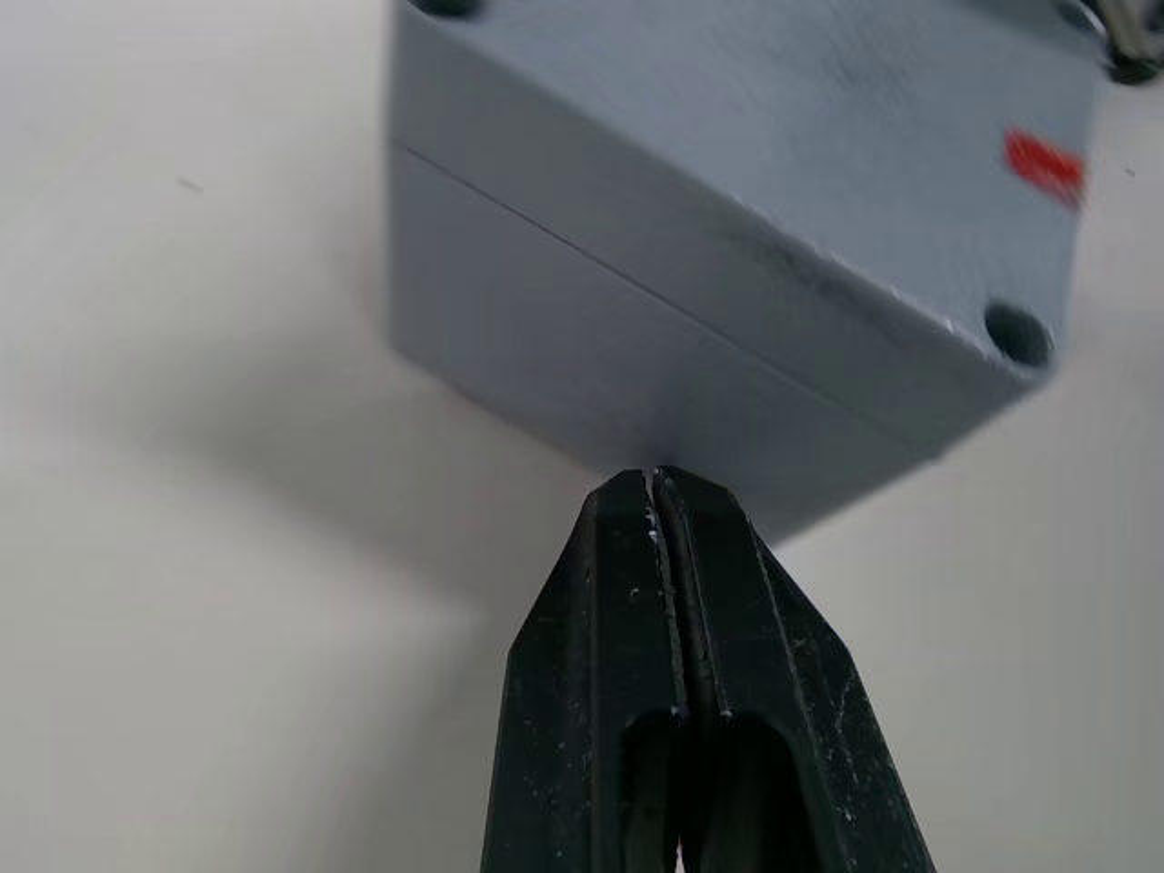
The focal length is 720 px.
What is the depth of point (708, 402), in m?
0.081
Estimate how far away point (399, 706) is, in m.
0.094
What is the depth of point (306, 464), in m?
0.104
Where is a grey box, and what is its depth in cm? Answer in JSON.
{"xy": [730, 240], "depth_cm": 6.7}
